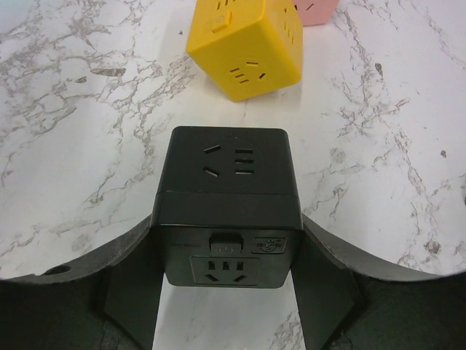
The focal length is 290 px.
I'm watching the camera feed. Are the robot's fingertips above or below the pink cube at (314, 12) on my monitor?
below
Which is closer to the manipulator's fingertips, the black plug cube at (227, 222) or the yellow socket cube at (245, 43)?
the black plug cube
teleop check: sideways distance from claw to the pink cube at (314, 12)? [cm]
7.9 cm right
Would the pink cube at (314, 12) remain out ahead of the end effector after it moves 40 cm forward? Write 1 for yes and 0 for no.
0
